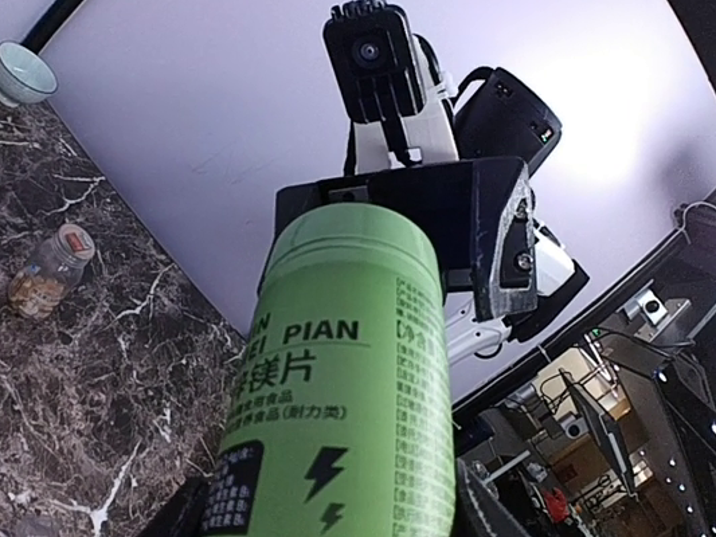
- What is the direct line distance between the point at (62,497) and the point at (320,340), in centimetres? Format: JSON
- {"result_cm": 32.8}
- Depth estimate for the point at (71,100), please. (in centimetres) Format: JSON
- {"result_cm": 65.3}
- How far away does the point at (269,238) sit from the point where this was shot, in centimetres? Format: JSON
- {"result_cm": 72.7}
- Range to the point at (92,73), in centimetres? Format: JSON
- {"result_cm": 64.3}
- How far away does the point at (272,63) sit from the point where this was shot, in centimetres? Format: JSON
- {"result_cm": 64.9}
